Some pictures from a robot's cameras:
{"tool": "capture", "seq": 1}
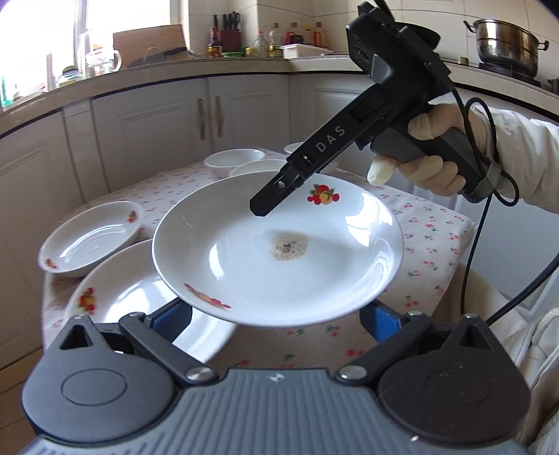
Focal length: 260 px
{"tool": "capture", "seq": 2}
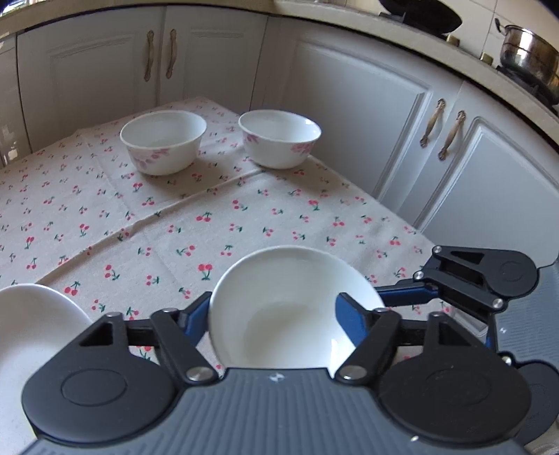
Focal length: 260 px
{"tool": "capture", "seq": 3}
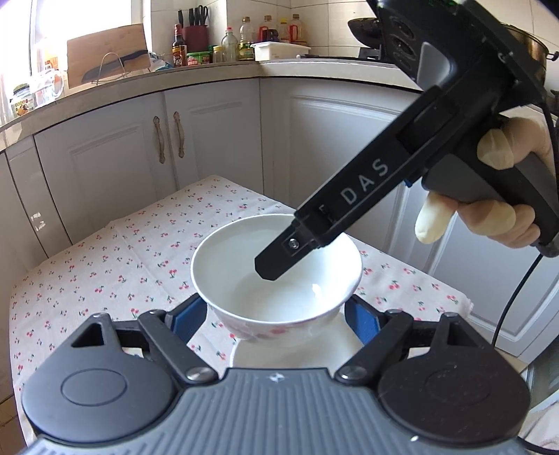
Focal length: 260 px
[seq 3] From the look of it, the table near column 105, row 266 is 369 millimetres from the camera.
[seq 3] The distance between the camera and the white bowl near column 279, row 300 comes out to 182 millimetres.
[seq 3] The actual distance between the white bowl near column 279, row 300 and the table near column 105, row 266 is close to 346 millimetres.
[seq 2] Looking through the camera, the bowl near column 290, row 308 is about 183 millimetres away.
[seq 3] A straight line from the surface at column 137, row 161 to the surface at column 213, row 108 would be 299 millimetres long.
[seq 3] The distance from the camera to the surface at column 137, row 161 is 642 millimetres.
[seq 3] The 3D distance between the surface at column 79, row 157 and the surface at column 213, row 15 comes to 914 millimetres.
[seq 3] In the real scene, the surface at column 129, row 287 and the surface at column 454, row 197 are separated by 395 millimetres, point to point.
